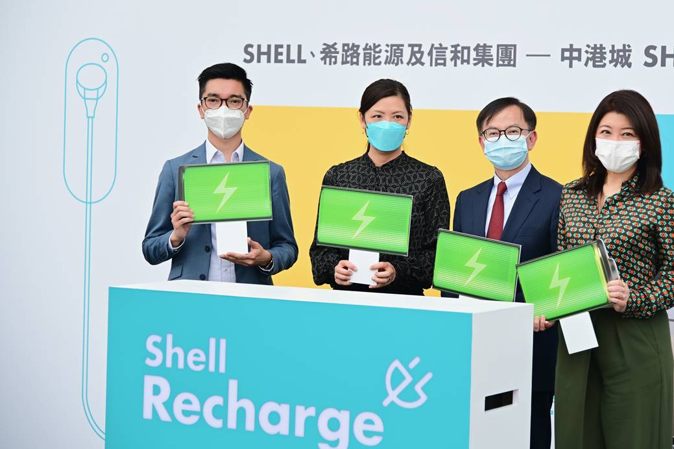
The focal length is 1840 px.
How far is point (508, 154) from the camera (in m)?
5.737
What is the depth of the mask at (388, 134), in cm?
592.0
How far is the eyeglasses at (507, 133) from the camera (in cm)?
581.0
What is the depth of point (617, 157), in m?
5.487
